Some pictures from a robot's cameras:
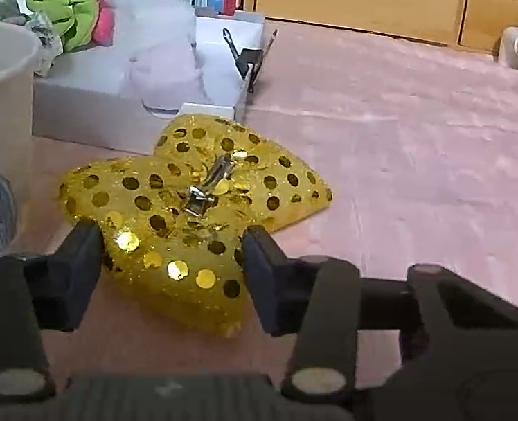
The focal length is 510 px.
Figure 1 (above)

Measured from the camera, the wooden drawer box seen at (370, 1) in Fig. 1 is 52.9 centimeters away.
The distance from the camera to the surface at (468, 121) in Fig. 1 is 36.4 centimeters.
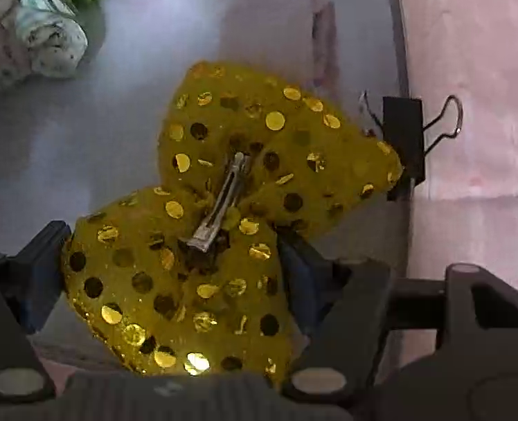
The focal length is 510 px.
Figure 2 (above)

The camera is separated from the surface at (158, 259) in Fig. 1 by 14.9 centimeters.
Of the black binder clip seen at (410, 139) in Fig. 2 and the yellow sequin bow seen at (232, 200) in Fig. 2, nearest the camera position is the yellow sequin bow.
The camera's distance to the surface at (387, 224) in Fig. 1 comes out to 24.6 centimeters.
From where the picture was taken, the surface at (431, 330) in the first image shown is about 7.6 centimeters away.
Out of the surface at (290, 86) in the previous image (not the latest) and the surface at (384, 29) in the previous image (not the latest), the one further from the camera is the surface at (384, 29) in the previous image (not the latest).
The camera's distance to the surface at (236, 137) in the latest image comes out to 16.5 centimeters.
